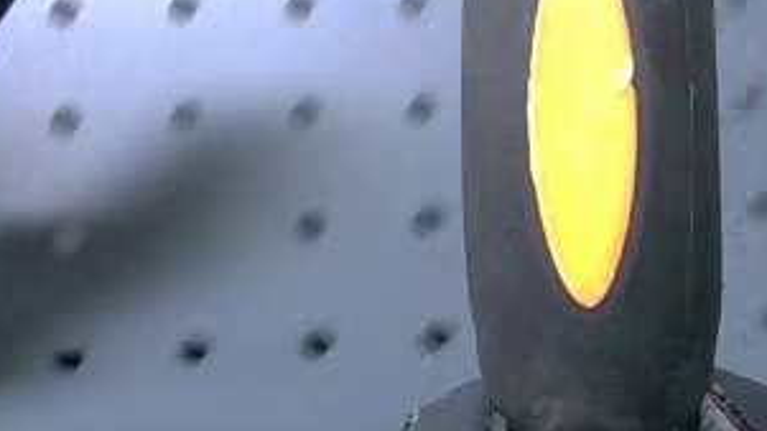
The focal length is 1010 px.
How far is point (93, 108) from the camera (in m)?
0.218
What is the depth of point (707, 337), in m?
0.088
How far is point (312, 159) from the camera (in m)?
0.221
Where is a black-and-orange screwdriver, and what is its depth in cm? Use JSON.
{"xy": [584, 238], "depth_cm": 8.5}
